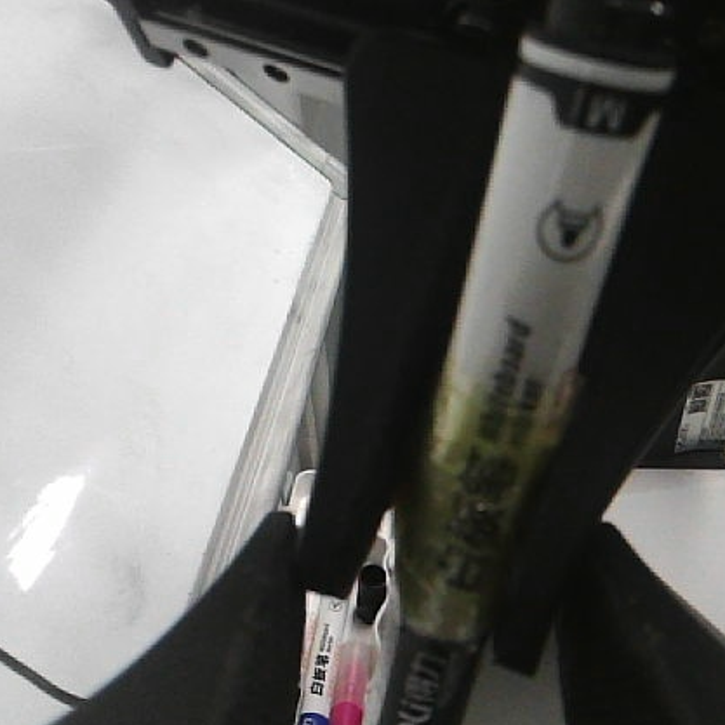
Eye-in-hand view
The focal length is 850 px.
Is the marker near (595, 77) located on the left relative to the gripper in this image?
No.
